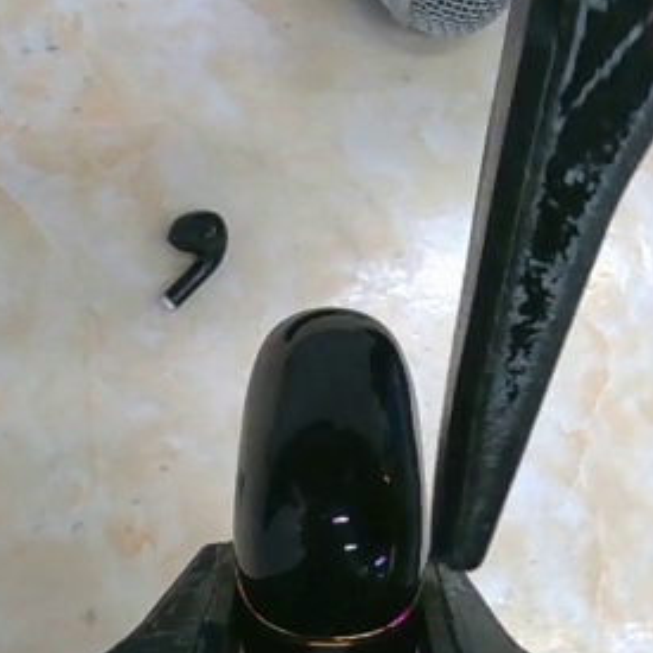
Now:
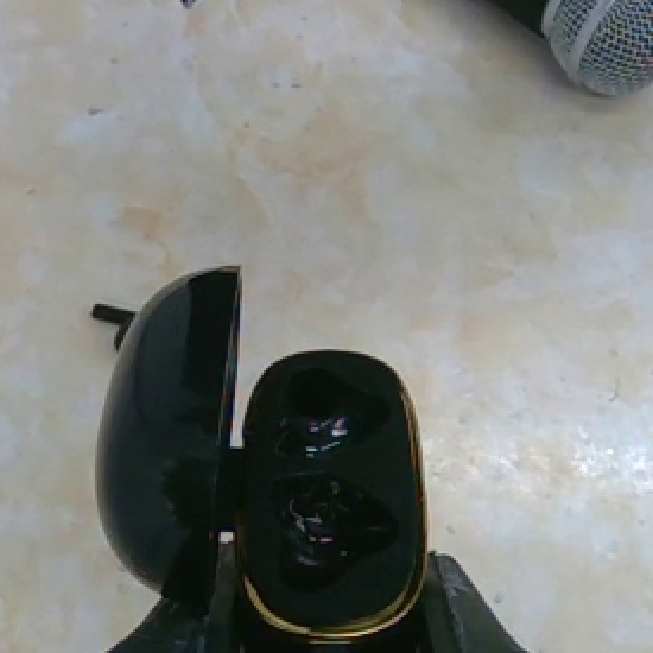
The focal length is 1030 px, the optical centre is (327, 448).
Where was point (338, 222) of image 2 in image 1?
[135, 233]
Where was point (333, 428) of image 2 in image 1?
moved
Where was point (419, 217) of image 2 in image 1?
[234, 216]
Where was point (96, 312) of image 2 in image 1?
out of view
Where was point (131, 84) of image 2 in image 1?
out of view
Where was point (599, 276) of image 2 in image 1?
[455, 269]
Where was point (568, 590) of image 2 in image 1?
out of view
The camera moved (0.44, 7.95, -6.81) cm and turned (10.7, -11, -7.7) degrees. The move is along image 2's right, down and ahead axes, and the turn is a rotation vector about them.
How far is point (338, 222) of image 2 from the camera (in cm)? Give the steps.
In image 1: (135, 233)
Lens distortion: small
Without the rotation = (135, 233) rotated by (-10.7, 11, 7.7) degrees = (353, 420)
Parallax in y = 420 - 222 = 198 px
Pixels from centre = 420 - 448 = -28 px
Depth = (focal length * move down - pixels from centre * move ahead) / parallax = (1030 * 7.95 - (-28) * (-6.81)) / 198 = (8188.5 - 190.68) / 198 = 7997.82 / 198 = 40.4 cm
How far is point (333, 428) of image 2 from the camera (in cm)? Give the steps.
In image 1: it moved, so can't triangulate
Depth by eye ~ 13.5 cm
